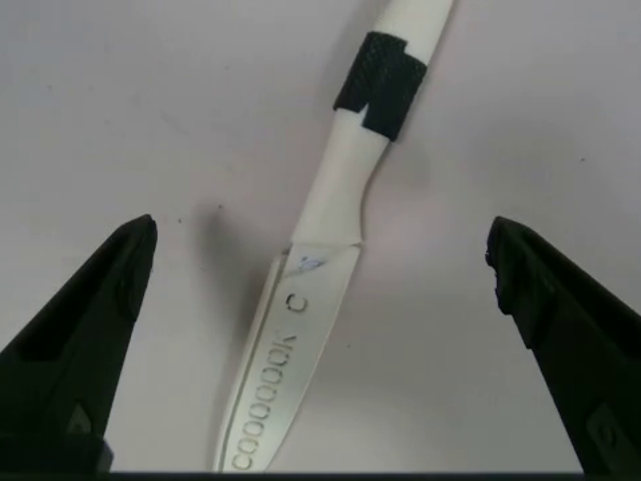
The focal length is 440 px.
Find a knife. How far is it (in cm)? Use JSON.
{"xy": [313, 269], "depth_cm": 14.0}
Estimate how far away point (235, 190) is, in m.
0.142
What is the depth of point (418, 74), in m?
0.128
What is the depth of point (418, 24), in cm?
12.5
